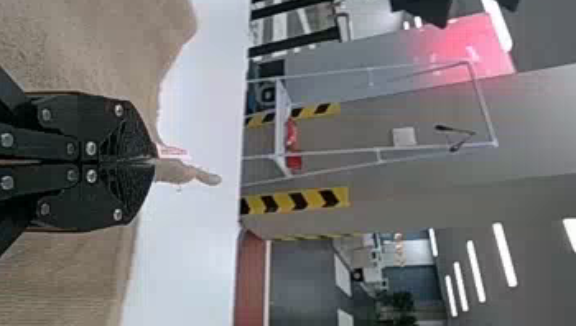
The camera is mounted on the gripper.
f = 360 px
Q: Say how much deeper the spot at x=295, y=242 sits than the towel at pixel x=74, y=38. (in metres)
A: 3.81 metres
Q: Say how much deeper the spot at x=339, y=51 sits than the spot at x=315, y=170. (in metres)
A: 0.38 metres
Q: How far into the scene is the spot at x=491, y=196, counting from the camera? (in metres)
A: 2.09 metres
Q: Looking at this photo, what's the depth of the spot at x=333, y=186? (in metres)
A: 2.16 metres
